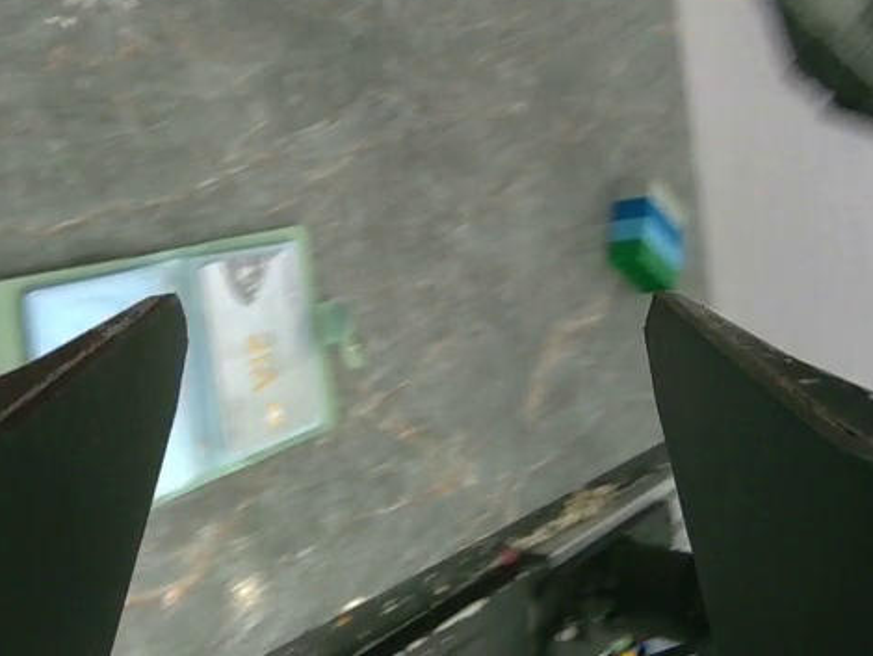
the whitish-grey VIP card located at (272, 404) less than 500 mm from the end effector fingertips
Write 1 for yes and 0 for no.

1

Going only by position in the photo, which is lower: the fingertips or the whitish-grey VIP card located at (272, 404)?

the whitish-grey VIP card located at (272, 404)

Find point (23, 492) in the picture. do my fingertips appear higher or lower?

higher

